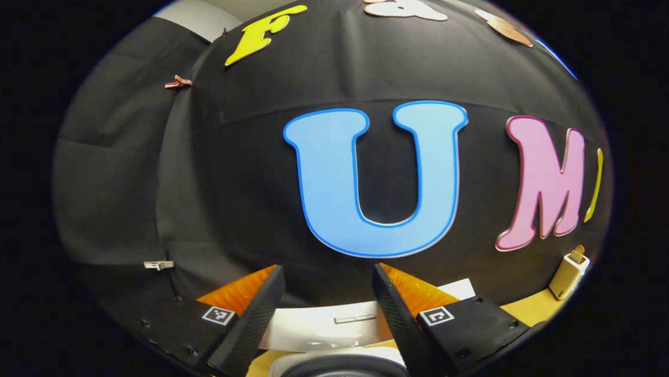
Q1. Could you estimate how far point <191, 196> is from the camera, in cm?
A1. 46.2

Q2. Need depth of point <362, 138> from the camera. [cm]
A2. 31.6

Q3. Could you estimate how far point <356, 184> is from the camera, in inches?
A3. 12.9

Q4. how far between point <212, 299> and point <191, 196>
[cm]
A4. 53.9

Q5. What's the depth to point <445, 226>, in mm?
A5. 285

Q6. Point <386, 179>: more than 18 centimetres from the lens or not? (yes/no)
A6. Yes.

